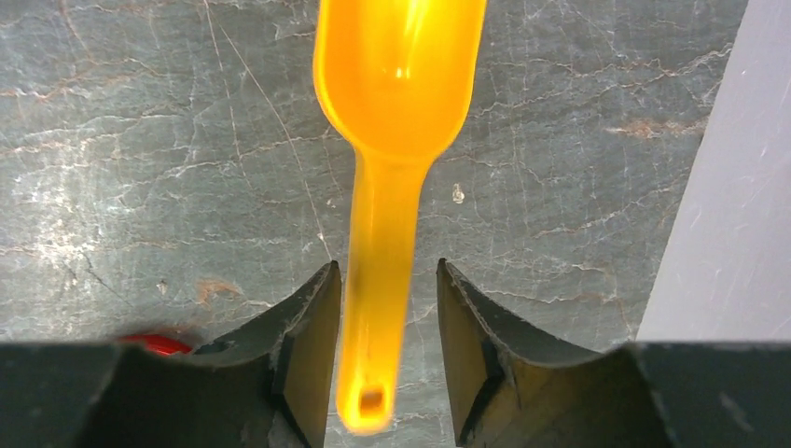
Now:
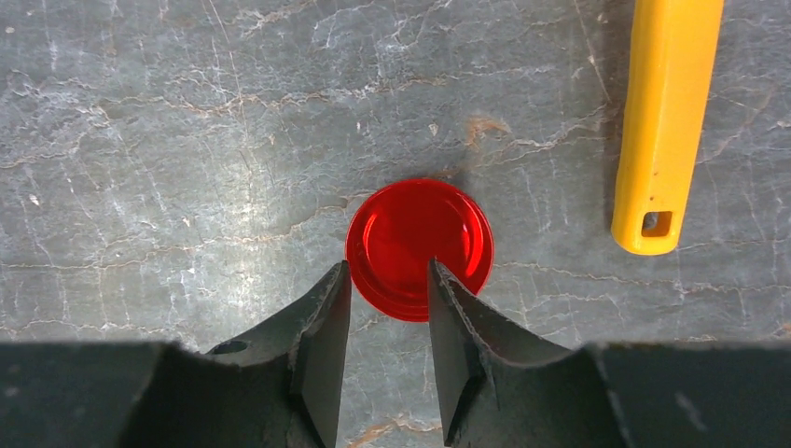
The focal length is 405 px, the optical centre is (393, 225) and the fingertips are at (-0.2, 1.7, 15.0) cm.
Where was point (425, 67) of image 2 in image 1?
[154, 231]
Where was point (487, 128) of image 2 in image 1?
[219, 289]
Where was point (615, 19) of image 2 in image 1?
[342, 204]
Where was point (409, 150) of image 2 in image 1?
[134, 307]
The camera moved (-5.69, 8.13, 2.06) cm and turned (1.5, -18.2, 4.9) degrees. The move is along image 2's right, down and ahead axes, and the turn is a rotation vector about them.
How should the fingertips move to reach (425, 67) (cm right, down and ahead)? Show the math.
In image 1: (154, 231)
Lens distortion: small
Without the rotation = (154, 231) rotated by (-1.5, 18.2, -4.9) degrees = (306, 253)
Shift in y = 253 - 67 = 186 px
Pixels from centre = 253 - 225 = 28 px
Depth = (focal length * move down - pixels from centre * move ahead) / shift = (405 * 8.13 - 28 * 2.06) / 186 = (3292.65 - 57.68) / 186 = 3234.97 / 186 = 17.4 cm
Right of the camera = (x - centre x) * depth / focal length = (425 - 393) * 17.4 / 405 = 1.4 cm
Down from the camera = (y - centre y) * depth / focal length = (67 - 225) * 17.4 / 405 = -6.8 cm
From the fingertips = (right, down, depth) - fingertips = (1.4, -6.8, 17.4) - (-0.2, 1.7, 15.0) = (1.6, -8.5, 2.4) cm
Between the fingers? no
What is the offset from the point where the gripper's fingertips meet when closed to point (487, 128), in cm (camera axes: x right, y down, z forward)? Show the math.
In image 1: (219, 289)
Lens distortion: small
Without the rotation = (219, 289) rotated by (-1.5, 18.2, -4.9) degrees = (363, 303)
Shift in y = 303 - 128 = 175 px
Pixels from centre = 303 - 225 = 78 px
Depth = (focal length * move down - pixels from centre * move ahead) / shift = (405 * 8.13 - 78 * 2.06) / 175 = (3292.65 - 160.68) / 175 = 3131.97 / 175 = 17.9 cm
Right of the camera = (x - centre x) * depth / focal length = (487 - 393) * 17.9 / 405 = 4.2 cm
Down from the camera = (y - centre y) * depth / focal length = (128 - 225) * 17.9 / 405 = -4.3 cm
From the fingertips = (right, down, depth) - fingertips = (4.2, -4.3, 17.9) - (-0.2, 1.7, 15.0) = (4.4, -6.0, 2.9) cm
Between the fingers? no
